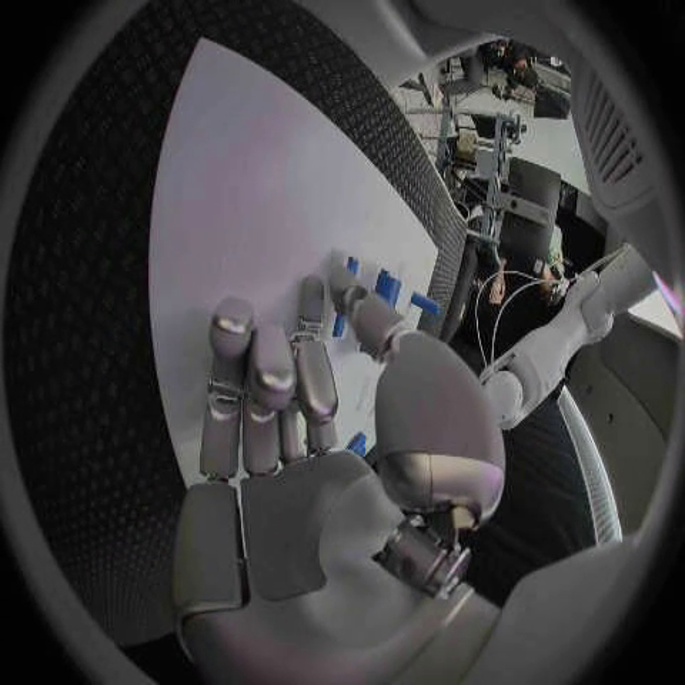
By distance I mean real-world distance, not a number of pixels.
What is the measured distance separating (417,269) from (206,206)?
25.3 centimetres

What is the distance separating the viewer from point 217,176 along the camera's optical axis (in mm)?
65

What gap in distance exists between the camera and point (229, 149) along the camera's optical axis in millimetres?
63

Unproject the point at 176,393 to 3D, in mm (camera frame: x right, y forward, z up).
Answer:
(-89, 82, -23)

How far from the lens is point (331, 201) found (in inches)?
4.51

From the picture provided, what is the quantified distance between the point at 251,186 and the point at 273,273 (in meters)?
0.041

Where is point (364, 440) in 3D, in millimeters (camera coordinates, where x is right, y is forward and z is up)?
(45, 304, -133)

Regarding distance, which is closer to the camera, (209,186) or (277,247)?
(209,186)

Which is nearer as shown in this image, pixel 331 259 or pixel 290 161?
pixel 290 161

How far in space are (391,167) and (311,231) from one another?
10.8 centimetres

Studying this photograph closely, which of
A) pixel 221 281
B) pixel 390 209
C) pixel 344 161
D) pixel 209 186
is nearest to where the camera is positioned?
pixel 209 186

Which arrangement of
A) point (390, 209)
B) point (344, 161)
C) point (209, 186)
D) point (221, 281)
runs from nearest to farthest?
point (209, 186), point (221, 281), point (344, 161), point (390, 209)

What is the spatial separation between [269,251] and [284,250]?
10 mm

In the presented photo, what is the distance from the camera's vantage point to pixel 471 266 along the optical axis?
1.076 meters

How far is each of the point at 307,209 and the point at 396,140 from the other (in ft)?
0.400

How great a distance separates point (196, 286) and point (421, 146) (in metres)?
0.264

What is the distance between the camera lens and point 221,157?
6.2 centimetres

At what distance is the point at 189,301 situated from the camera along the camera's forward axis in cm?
7.6

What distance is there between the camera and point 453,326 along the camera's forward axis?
123.8 cm

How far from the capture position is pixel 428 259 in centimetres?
27.9

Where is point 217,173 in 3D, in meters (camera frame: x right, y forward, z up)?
(-0.055, 0.064, 0.061)

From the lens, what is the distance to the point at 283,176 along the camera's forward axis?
8.7 centimetres

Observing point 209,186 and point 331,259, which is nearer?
point 209,186
